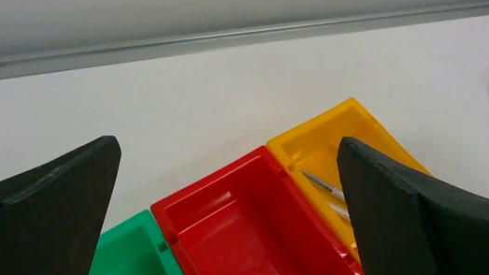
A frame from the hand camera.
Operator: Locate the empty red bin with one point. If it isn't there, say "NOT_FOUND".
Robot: (262, 250)
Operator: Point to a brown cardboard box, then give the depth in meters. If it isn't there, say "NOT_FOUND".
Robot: NOT_FOUND
